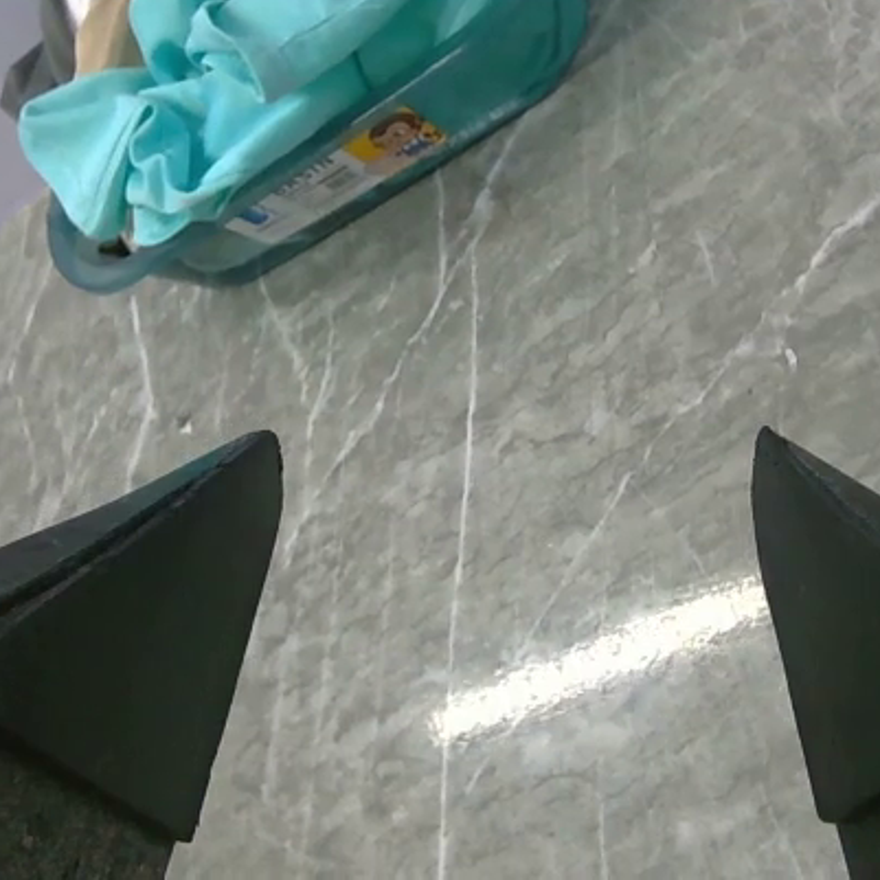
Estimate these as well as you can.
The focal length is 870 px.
The camera sees the teal cloth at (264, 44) at a depth of 0.346 metres.
To line the gripper up with the teal cloth, it needs to move 0.109 metres left.
